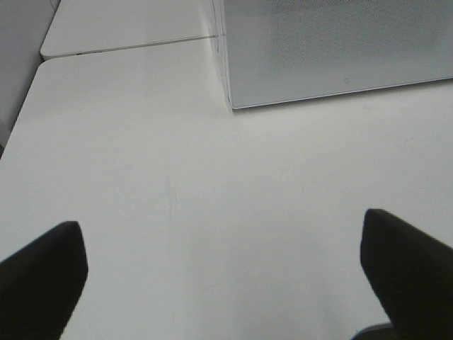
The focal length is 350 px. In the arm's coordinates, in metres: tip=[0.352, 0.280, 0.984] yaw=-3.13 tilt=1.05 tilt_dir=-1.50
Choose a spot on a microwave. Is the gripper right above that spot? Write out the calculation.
Microwave: at (285, 49)
Going straight down, the gripper lands: below the picture
Offset right in the picture: about 0.067 m
Offset up in the picture: about 0.347 m
Picture right, in the arm's axes = (cos(yaw), sin(yaw)) = (cos(-3.13), sin(-3.13)) = (-1.000, -0.012)
Picture up, in the arm's axes = (-sin(yaw), cos(yaw)) = (0.012, -1.000)
Move = offset right * picture right + offset up * picture up = 0.067 * (-1.000, -0.012) + 0.347 * (0.012, -1.000) = (-0.063, -0.348) m
New position = tip + move = (0.352, 0.280) + (-0.063, -0.348) = (0.289, -0.068) m
Distance to move = sqrt((-0.063)^2 + (-0.348)^2) = 0.354 m
Lined up (within 0.02 m)? 0.354 >= 0.02, so no
